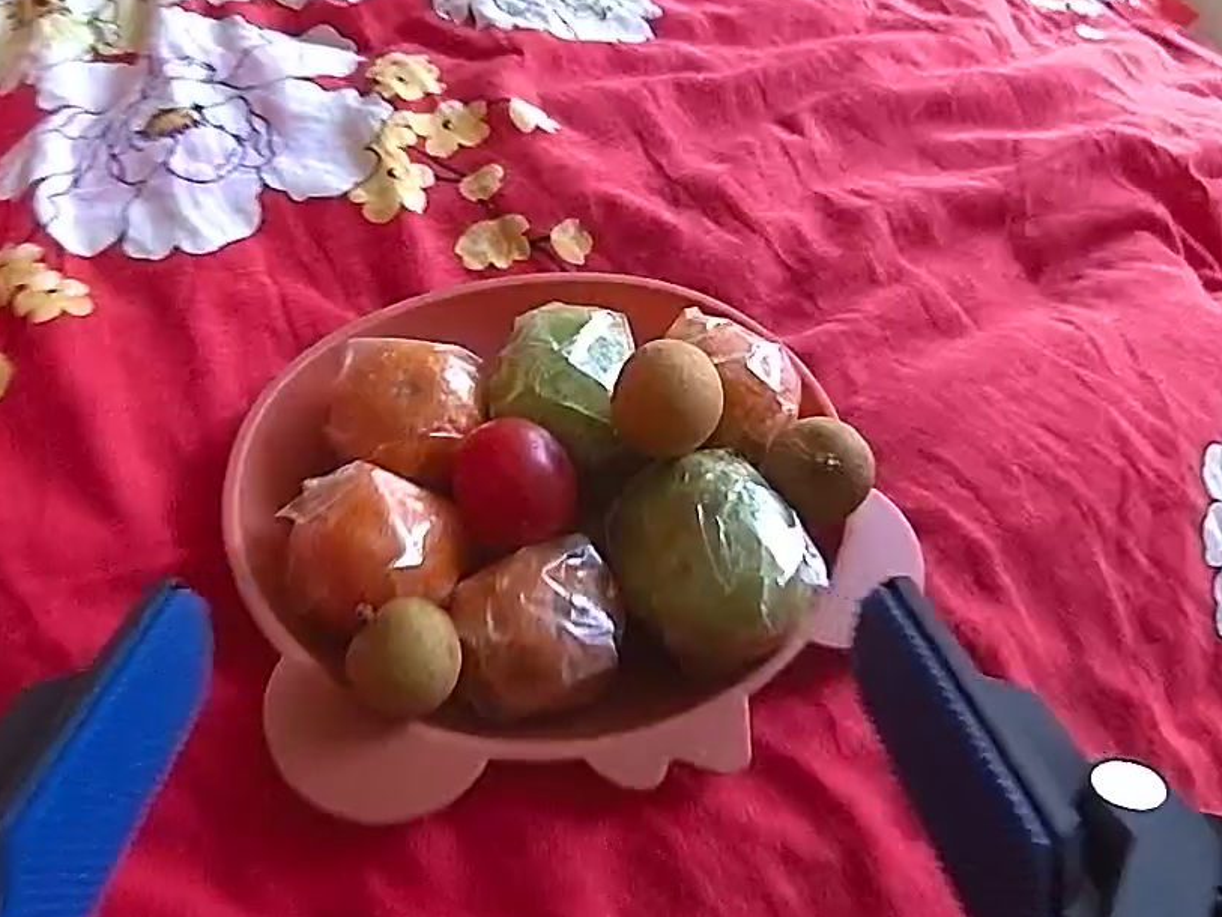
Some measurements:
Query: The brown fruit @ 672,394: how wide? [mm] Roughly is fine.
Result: About 27 millimeters
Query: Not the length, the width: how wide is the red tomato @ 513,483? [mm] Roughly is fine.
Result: About 27 millimeters
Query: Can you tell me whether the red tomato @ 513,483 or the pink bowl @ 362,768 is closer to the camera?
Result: The pink bowl
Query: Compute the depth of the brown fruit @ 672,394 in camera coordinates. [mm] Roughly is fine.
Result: About 206 millimeters
